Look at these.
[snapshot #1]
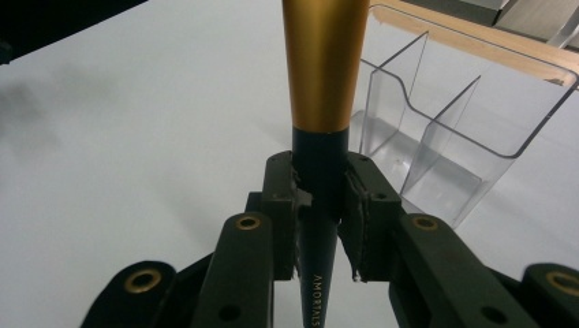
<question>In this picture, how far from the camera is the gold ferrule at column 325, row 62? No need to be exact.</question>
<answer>Close to 69 millimetres.</answer>
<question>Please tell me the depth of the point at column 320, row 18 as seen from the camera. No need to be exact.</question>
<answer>It's 63 millimetres away.</answer>
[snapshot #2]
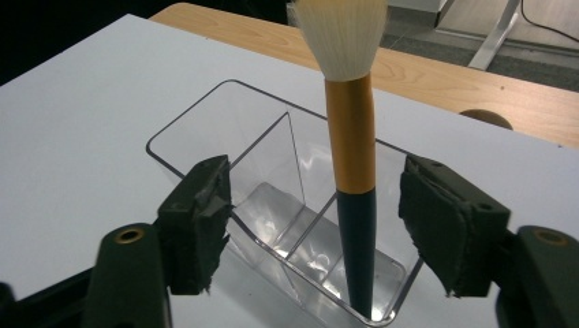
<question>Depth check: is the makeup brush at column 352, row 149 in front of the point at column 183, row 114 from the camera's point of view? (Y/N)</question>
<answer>Y.</answer>
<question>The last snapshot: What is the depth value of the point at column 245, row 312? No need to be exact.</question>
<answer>Depth: 186 millimetres.</answer>
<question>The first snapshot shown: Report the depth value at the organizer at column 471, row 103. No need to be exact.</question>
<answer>About 207 millimetres from the camera.</answer>
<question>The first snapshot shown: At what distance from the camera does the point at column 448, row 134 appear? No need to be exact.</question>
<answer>Maybe 156 millimetres.</answer>
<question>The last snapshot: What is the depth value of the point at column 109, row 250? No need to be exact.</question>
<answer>Depth: 60 millimetres.</answer>
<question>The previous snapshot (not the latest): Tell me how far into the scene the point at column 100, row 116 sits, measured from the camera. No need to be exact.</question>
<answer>Close to 323 millimetres.</answer>
